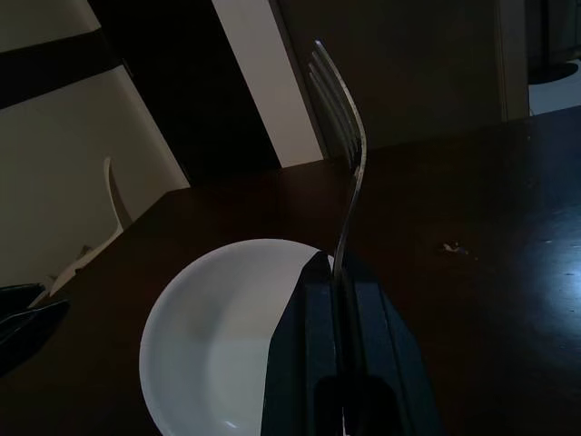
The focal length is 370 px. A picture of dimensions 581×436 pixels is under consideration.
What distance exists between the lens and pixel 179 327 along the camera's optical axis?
20.0 cm

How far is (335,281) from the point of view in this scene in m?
0.089

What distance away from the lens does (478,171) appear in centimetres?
43.2

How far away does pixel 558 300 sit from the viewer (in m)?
0.255

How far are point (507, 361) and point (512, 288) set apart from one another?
0.066 meters

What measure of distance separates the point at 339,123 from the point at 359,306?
0.056 m

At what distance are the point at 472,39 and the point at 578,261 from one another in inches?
28.30

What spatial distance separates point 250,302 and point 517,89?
2.917ft

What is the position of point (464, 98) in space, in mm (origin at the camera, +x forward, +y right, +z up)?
(872, 413, 274)

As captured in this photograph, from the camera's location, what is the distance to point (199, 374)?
0.642 ft

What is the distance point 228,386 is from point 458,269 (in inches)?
8.45

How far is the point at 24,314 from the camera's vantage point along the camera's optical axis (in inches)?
6.88

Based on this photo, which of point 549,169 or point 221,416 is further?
point 549,169

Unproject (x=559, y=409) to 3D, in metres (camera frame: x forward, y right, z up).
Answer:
(0.200, 0.146, -0.106)

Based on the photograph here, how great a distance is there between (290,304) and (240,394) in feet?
0.431

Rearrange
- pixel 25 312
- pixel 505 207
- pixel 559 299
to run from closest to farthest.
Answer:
pixel 25 312 < pixel 559 299 < pixel 505 207

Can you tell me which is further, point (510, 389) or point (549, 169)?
point (549, 169)

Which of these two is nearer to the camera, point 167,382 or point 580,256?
point 167,382

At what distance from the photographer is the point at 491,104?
0.861 meters

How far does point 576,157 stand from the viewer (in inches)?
15.25

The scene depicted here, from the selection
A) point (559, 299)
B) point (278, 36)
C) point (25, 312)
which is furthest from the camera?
point (278, 36)

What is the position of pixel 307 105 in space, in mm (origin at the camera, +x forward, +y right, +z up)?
(889, 40, 260)

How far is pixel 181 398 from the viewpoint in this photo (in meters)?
0.181
